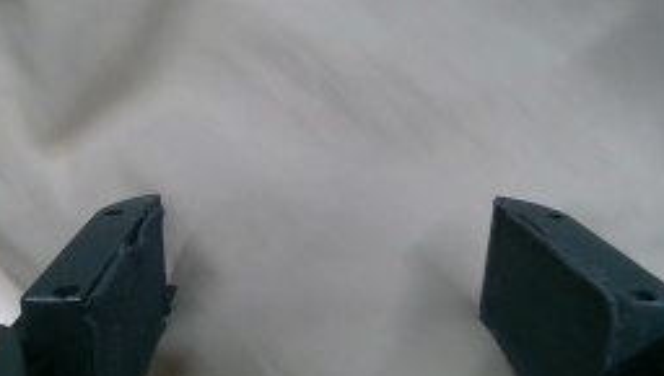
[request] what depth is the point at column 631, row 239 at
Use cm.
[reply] Relative to the camera, the point at column 631, row 239 sits at a depth of 11.9 cm.
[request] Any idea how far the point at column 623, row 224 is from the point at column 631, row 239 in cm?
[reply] Taking depth into account, the point at column 623, row 224 and the point at column 631, row 239 are 0.5 cm apart.
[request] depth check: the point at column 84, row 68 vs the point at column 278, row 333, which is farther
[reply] Comparing the point at column 84, row 68 with the point at column 278, row 333, the object at greater depth is the point at column 84, row 68.
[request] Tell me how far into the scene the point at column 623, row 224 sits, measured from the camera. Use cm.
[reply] The range from the camera to the point at column 623, row 224 is 12.2 cm.
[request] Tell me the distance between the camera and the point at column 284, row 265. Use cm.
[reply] The photo places the point at column 284, row 265 at a depth of 10.4 cm.
